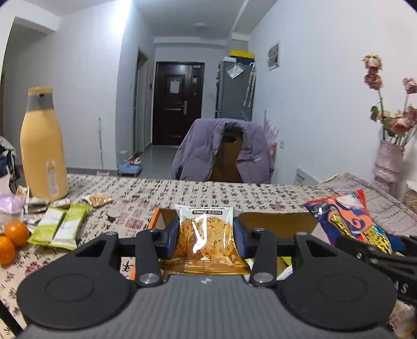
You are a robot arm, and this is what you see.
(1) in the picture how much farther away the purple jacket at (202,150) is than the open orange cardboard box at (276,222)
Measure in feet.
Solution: Estimated 2.6 ft.
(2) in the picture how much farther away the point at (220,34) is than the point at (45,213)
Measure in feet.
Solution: Estimated 10.1 ft.
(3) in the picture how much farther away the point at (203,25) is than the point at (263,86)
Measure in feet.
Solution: Estimated 2.1 ft.
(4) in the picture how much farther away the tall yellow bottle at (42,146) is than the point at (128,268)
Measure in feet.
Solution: Estimated 0.3 ft.
